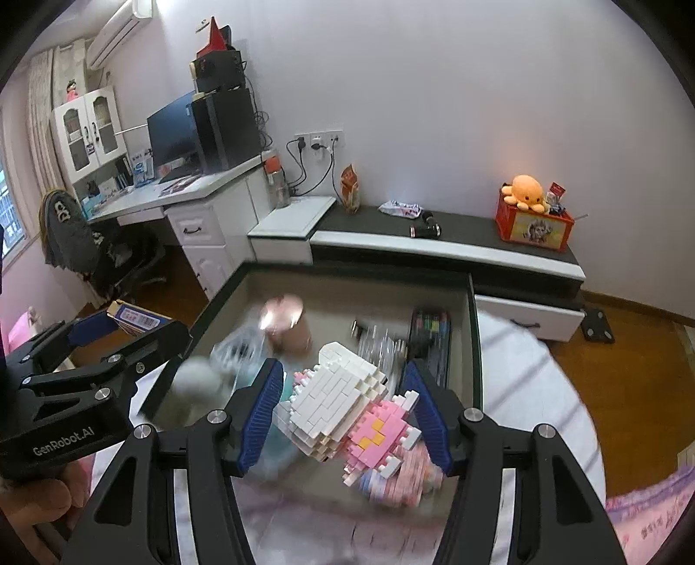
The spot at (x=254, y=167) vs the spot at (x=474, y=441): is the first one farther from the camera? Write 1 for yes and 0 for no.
1
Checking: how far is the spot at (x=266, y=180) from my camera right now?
119.9 cm.
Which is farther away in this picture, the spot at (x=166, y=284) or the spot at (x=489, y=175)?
The spot at (x=166, y=284).
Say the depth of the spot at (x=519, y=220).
87.2 cm.
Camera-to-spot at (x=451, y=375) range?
24.2 cm.
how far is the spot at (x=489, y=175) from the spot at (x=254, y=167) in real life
108.8 cm.
